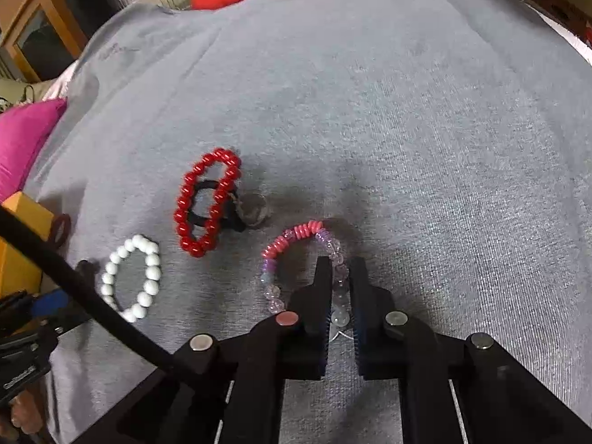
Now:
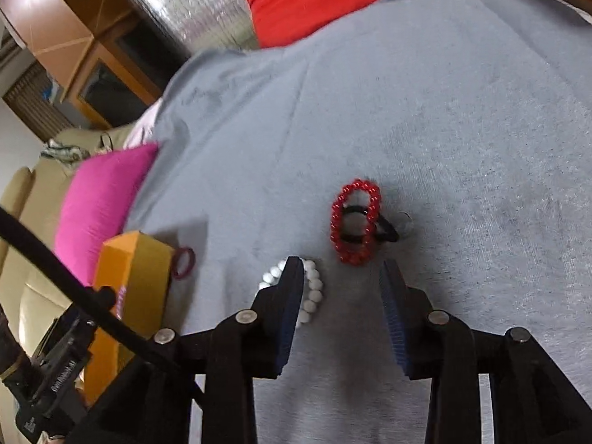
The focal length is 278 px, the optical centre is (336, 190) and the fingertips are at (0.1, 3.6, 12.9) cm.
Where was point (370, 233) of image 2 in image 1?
[216, 217]
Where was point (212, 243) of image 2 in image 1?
[84, 212]
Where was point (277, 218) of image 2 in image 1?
[134, 188]
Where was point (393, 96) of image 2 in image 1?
[292, 59]
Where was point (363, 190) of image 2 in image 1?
[223, 161]
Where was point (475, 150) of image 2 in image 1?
[375, 127]
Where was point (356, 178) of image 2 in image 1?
[219, 146]
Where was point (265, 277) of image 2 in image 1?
[112, 255]
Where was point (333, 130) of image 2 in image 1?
[215, 91]
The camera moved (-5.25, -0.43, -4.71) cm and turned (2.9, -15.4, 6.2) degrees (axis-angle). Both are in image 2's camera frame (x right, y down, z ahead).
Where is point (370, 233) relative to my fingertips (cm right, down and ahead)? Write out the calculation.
Match in image 1: (216, 217)
Lens distortion: too large to triangulate
Depth by eye ≈ 20.8 cm
Right of the camera = (x − centre x) × depth ÷ focal length = (370 − 336) × 20.8 ÷ 278 = 2.5 cm
Down from the camera = (y − centre y) × depth ÷ focal length = (233 − 190) × 20.8 ÷ 278 = 3.2 cm
Offset = (right, down, depth) − fingertips = (2.5, 3.2, 20.8) − (0.1, 3.6, 12.9) = (2.4, -0.4, 7.9) cm
Between the fingers? no
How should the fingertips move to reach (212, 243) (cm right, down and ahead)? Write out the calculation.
Match in image 1: (84, 212)
Lens distortion: too large to triangulate
Depth by eye ≈ 31.4 cm
Right of the camera ≈ -15.3 cm
Down from the camera ≈ 6.6 cm
Offset = (right, down, depth) − fingertips = (-15.3, 6.6, 31.4) − (0.1, 3.6, 12.9) = (-15.4, 3.0, 18.5) cm
Between the fingers? no
